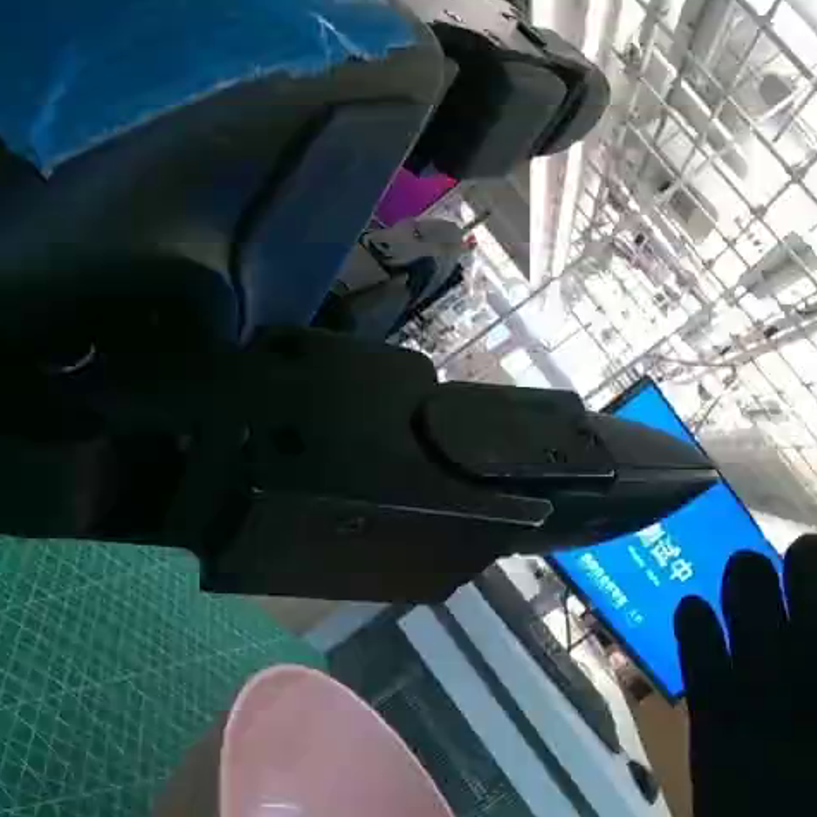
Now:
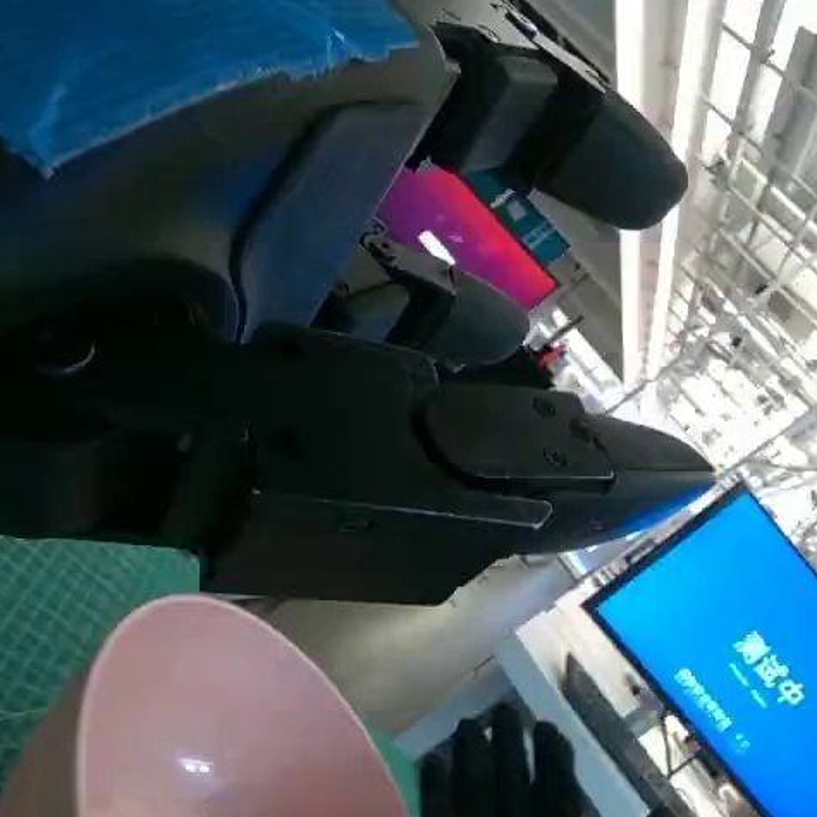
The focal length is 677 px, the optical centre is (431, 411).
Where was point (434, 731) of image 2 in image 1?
[342, 625]
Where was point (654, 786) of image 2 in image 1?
[556, 661]
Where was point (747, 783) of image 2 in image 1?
[637, 651]
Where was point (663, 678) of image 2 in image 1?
[567, 564]
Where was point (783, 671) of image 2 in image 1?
[675, 552]
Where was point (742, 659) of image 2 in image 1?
[639, 543]
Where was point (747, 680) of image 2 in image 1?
[643, 561]
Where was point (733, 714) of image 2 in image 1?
[629, 592]
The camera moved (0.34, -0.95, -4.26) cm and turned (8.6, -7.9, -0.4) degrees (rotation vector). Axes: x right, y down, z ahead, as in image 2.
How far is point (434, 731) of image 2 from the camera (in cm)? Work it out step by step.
Match in image 1: (342, 625)
Lens distortion: small
With the camera's turn undone = (342, 625) rotated by (-8.6, 7.9, 0.4) degrees = (432, 740)
Parallax in y = 740 - 731 = 9 px, too small to triangulate
Depth ≈ 122.4 cm
